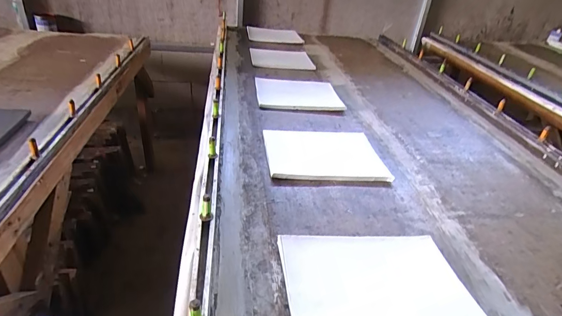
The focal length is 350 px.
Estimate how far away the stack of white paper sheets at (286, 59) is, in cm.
149.6
